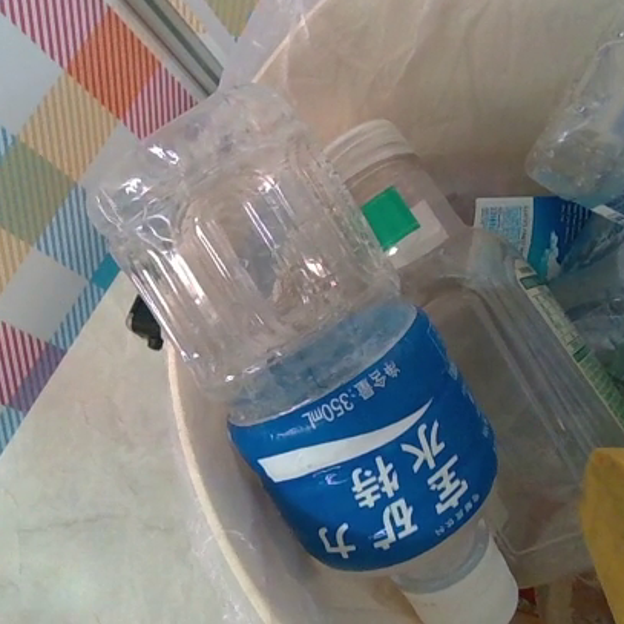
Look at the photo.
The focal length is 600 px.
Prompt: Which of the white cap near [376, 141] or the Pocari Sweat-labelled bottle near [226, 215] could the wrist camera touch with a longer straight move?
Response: the white cap

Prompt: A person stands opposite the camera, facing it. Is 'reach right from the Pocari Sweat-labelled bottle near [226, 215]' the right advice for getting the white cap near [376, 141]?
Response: no

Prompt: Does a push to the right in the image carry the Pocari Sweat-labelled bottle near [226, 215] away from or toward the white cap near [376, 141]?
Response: toward

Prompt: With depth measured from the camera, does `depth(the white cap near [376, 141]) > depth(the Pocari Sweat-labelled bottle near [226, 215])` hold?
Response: yes

